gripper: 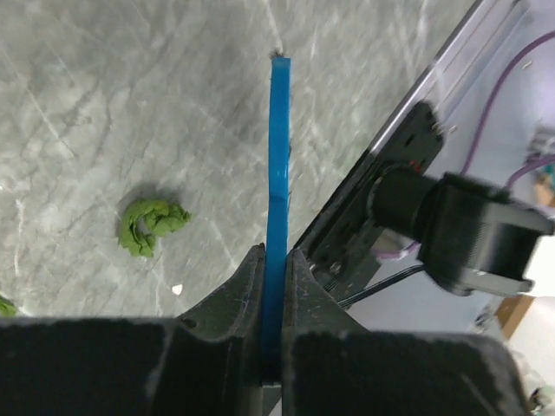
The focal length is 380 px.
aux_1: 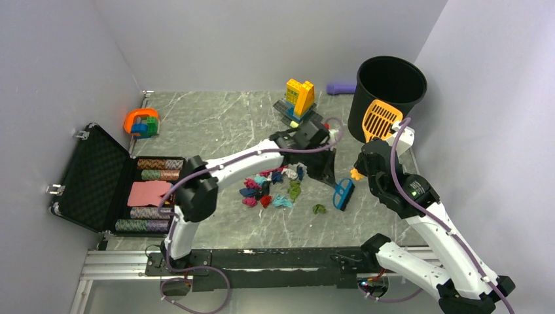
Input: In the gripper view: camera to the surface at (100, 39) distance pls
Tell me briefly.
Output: Estimated at 8.1 inches.
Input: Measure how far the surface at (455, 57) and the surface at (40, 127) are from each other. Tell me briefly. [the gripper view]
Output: Roughly 15.0 inches.
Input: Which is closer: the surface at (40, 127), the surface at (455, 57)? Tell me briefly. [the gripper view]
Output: The surface at (40, 127) is in front.
